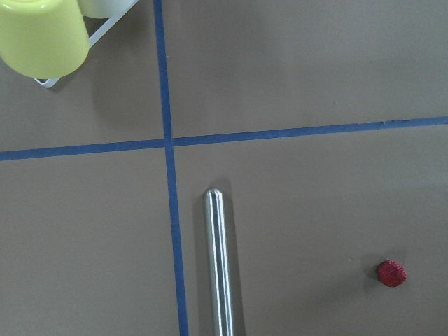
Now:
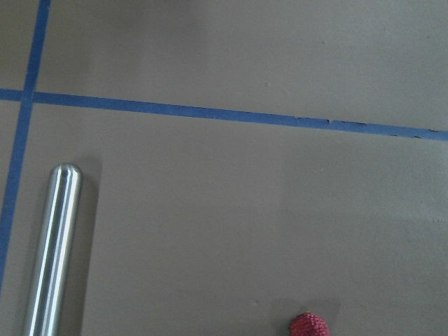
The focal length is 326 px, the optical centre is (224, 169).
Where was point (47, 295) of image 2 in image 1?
[220, 277]
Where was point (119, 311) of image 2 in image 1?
[263, 279]
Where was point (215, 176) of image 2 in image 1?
[310, 177]
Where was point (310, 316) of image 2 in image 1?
[391, 261]
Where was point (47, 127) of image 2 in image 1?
[188, 163]
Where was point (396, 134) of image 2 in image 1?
[432, 124]
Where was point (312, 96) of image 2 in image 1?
[369, 105]
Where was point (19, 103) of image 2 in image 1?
[163, 148]
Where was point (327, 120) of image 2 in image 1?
[381, 122]
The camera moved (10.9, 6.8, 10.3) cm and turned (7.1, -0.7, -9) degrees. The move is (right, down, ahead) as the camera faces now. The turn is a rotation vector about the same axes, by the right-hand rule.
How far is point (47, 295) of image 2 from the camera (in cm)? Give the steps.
Same point in image 1: (220, 277)
Lens distortion: small
Without the rotation = (220, 277) rotated by (-7.1, 0.7, 9) degrees = (203, 322)
Shift in x = 203 - 47 = 156 px
Pixels from centre = 203 - 224 = -21 px
Depth = (focal length * move right - pixels from centre * move ahead) / shift = (326 * 10.9 - (-21) * 10.3) / 156 = (3553.4 - (-216.3)) / 156 = 3769.7 / 156 = 24.2 cm
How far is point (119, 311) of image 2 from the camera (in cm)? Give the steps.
Same point in image 1: (263, 279)
Lens distortion: small
Without the rotation = (263, 279) rotated by (-7.1, 0.7, 9) degrees = (247, 332)
Shift in x = 247 - 119 = 128 px
Pixels from centre = 247 - 224 = 23 px
Depth = (focal length * move right - pixels from centre * move ahead) / shift = (326 * 10.9 - 23 * 10.3) / 128 = (3553.4 - 236.9) / 128 = 3316.5 / 128 = 25.9 cm
